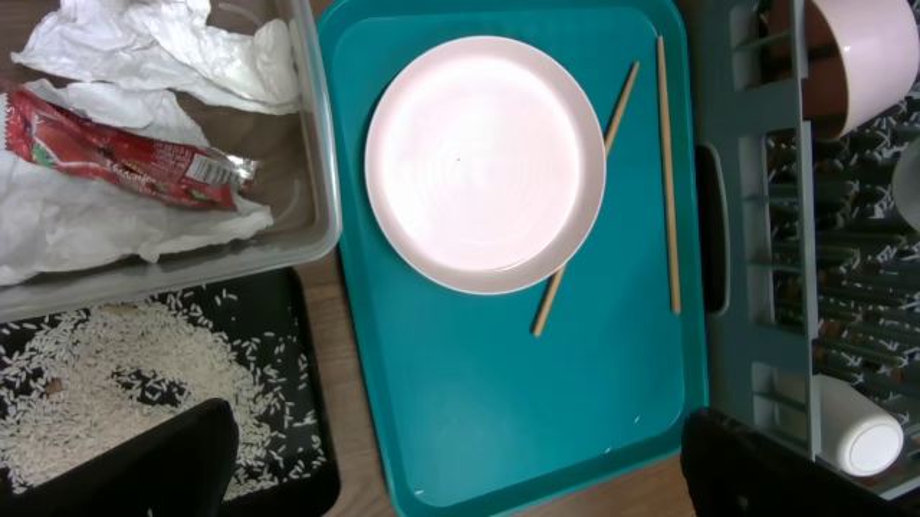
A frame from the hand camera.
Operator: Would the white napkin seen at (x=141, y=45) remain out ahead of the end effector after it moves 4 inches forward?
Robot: yes
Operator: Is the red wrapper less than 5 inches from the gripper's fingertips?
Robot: no
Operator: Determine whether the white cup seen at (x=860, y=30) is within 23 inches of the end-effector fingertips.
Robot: yes
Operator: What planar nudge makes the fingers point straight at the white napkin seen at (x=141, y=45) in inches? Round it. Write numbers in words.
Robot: left by eight inches; up by three inches
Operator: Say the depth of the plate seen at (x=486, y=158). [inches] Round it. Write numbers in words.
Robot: fourteen inches
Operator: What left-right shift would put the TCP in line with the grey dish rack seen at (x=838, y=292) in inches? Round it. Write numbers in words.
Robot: right by thirteen inches
